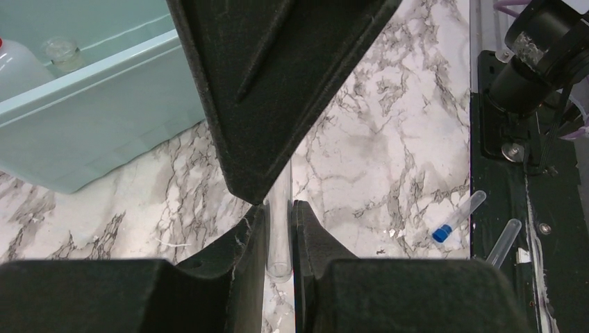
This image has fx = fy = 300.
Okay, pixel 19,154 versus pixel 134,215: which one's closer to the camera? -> Pixel 19,154
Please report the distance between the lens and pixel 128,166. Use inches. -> 14.3 inches
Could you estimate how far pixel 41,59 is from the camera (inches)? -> 13.3 inches
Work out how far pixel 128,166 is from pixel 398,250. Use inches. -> 13.0 inches
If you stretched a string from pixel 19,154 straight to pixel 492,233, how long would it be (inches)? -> 18.5 inches
